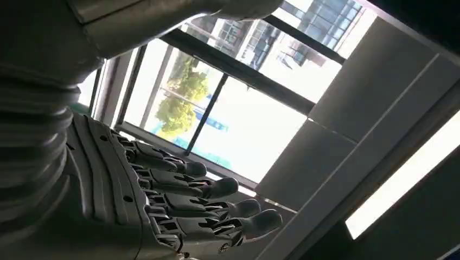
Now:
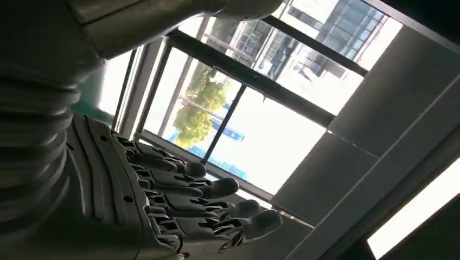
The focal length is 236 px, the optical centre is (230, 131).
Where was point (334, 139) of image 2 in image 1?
[315, 127]
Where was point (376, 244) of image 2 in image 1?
[354, 225]
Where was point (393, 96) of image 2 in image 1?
[370, 84]
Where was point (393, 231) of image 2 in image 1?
[369, 212]
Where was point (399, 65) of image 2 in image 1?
[376, 54]
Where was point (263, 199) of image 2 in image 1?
[248, 188]
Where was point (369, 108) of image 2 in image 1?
[348, 96]
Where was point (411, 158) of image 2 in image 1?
[387, 144]
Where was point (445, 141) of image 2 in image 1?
[416, 127]
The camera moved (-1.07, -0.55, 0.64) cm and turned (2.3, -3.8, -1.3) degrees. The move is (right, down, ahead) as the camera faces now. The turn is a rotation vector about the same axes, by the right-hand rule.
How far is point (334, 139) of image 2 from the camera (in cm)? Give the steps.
Match in image 1: (315, 127)
Lens distortion: small
Corrected for the turn = (315, 127) rotated by (-2.3, 3.8, 1.3) degrees = (333, 139)
Disparity in x = 333 - 334 = -1 px, too small to triangulate
Depth by eye ≈ 273.8 cm
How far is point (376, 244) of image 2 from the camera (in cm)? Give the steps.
Match in image 1: (354, 225)
Lens distortion: small
Corrected for the turn = (354, 225) rotated by (-2.3, 3.8, 1.3) degrees = (375, 243)
Disparity in x = 375 - 376 = -1 px, too small to triangulate
Depth by eye ≈ 195.5 cm
